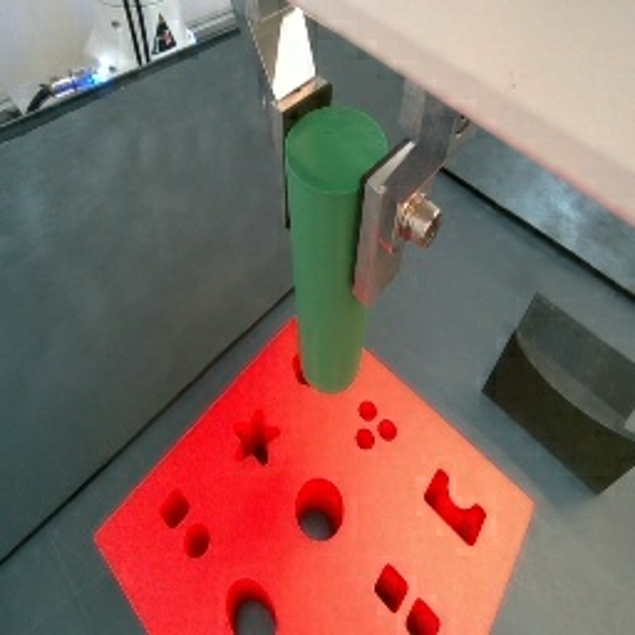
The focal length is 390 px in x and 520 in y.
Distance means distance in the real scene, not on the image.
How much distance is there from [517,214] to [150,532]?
0.525 meters

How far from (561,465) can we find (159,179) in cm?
42.9

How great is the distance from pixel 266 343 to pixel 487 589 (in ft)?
0.840

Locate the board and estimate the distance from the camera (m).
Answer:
(184, 472), 0.292 m

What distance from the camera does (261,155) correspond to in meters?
0.422

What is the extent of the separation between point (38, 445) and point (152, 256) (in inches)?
5.83

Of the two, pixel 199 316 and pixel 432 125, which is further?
pixel 199 316

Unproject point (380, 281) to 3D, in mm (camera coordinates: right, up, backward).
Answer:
(25, 10, -135)

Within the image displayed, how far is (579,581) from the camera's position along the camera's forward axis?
0.315 metres

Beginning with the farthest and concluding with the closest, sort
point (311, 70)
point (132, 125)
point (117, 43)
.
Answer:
point (117, 43), point (132, 125), point (311, 70)

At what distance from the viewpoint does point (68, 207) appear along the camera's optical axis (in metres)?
0.321

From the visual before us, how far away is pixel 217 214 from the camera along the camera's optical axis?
395 millimetres

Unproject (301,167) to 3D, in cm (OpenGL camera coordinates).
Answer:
(-0.3, 3.6, -12.1)

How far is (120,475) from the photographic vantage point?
33.9cm

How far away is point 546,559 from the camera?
1.056 ft

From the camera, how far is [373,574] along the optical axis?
0.264 meters

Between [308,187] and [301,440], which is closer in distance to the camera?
[308,187]

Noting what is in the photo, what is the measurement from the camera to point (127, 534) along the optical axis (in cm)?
26.9
